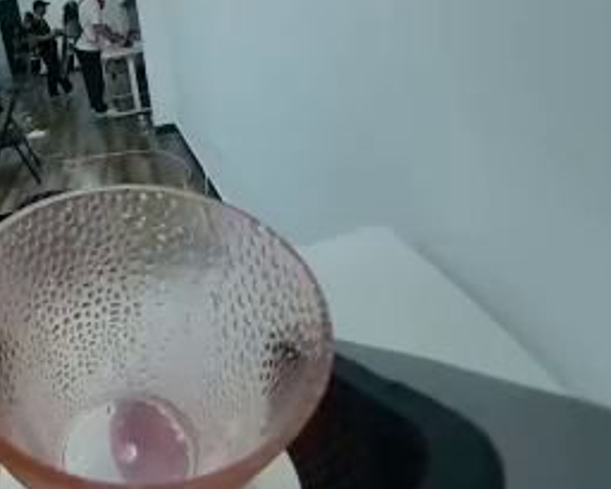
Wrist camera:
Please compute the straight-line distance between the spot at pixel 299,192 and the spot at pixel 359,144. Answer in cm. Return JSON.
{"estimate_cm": 36.6}
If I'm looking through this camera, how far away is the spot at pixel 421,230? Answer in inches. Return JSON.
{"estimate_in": 27.0}
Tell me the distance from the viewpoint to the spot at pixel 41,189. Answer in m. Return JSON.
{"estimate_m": 2.230}
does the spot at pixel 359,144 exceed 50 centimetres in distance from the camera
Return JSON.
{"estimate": true}
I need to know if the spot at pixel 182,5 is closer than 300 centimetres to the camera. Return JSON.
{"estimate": true}
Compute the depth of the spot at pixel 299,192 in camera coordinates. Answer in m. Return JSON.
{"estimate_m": 1.122}
